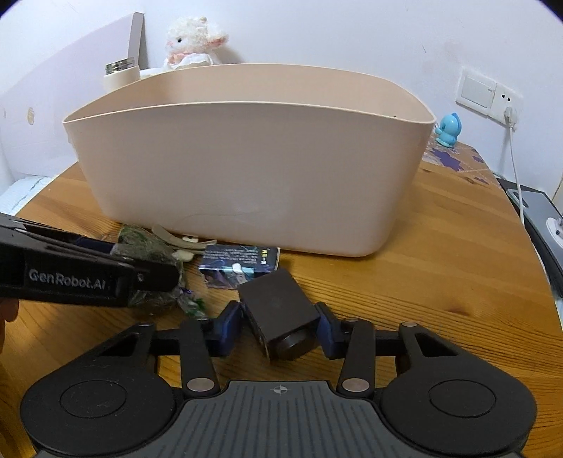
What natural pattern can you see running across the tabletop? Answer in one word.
Grain
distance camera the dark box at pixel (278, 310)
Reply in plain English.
The camera is 124 millimetres from the dark box at pixel (278, 310).
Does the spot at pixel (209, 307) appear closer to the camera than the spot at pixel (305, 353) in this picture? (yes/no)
no
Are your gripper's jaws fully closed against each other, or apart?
Apart, around a black object
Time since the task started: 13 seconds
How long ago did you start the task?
I started the task 13 seconds ago.
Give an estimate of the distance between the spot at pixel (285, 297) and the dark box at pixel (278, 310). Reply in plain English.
I'd say 8 millimetres.
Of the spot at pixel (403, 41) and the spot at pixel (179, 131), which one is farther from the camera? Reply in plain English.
Looks like the spot at pixel (403, 41).
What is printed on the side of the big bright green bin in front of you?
The bin is plain beige, not green
